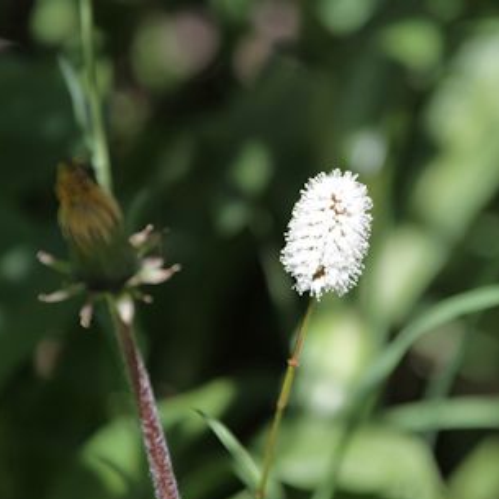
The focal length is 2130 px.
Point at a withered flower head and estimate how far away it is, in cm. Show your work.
Location: (100, 246)
Endpoints: (59, 164), (131, 316)
Span in pixels = sqrt((131 - 59)**2 + (316 - 164)**2) = 168 px
Real span ~ 3.1 cm
Distance = focal length * real span / span in pixels = 2130 * 3.1 / 168 = 39.3 cm
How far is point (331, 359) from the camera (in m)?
0.608
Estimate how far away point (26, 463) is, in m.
0.594
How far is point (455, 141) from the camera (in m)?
0.668
